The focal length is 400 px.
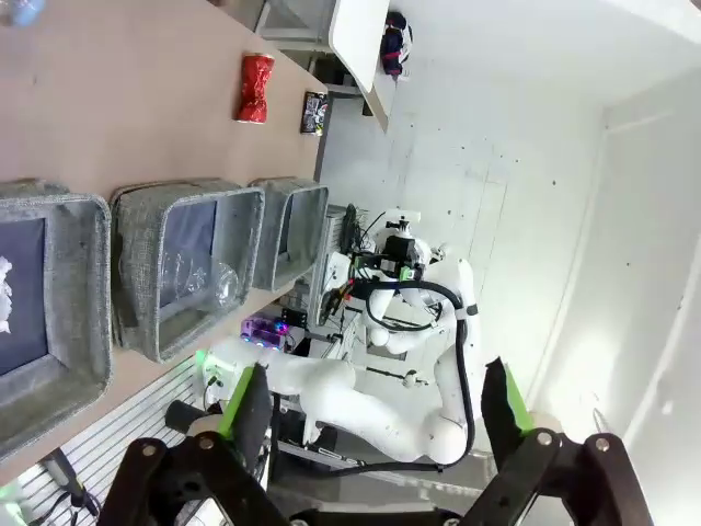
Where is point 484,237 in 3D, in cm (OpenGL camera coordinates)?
(117.3, 27.9, -342.0)

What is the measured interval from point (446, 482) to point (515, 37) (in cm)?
403.1

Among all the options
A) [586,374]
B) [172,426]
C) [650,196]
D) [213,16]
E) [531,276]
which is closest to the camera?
[213,16]

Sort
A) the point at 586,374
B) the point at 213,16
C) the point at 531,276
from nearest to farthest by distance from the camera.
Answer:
the point at 213,16, the point at 586,374, the point at 531,276

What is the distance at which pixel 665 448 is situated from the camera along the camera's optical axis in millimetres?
1486

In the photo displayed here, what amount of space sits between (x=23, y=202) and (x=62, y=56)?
6.82 inches

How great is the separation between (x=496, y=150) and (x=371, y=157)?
1.114 meters

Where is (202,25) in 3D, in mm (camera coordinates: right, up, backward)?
(-219, 352, -474)

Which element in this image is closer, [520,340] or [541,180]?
[541,180]

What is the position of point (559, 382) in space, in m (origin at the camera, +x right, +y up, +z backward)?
(1.838, -1.021, -3.130)

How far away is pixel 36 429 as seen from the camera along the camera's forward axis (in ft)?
0.895

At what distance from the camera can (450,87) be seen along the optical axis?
317.2 cm

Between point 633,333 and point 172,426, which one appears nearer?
point 172,426

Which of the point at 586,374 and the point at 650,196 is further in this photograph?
the point at 586,374

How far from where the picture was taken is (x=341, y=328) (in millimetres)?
2634

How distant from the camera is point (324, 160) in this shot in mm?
3587

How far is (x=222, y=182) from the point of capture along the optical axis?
61.8 cm

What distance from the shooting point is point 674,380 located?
157.8cm

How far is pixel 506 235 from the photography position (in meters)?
3.369

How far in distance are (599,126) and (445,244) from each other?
5.985 feet

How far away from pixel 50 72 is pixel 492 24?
8.262 ft

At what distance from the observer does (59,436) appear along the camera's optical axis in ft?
1.217

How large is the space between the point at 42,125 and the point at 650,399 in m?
2.662
